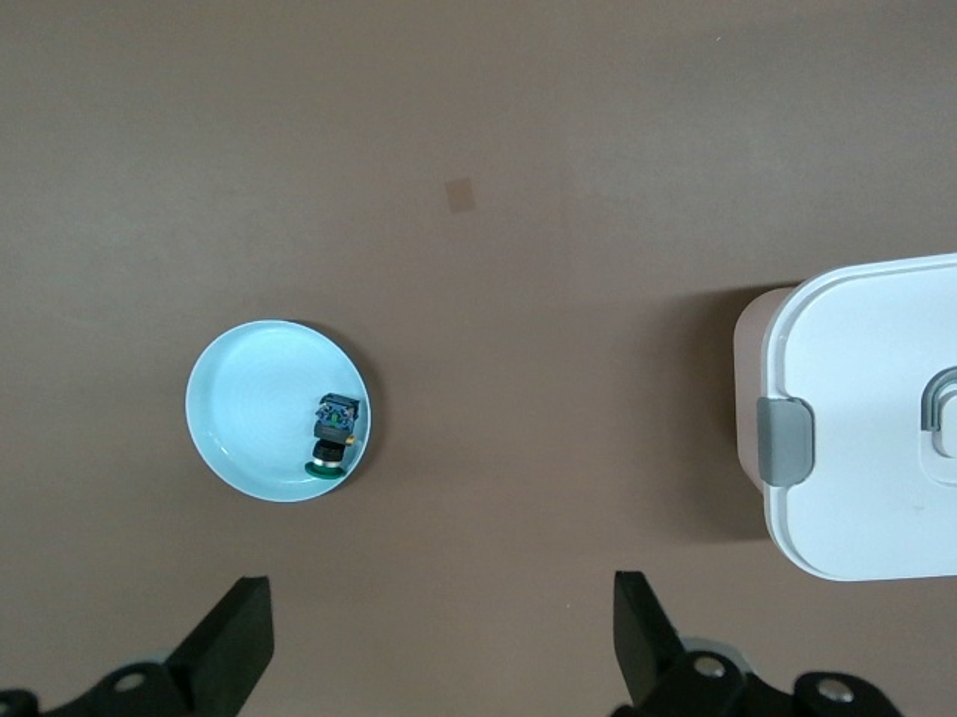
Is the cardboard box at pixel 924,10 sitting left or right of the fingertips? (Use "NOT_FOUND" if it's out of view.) NOT_FOUND
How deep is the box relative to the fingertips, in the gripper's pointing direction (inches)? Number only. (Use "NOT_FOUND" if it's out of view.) 9.5
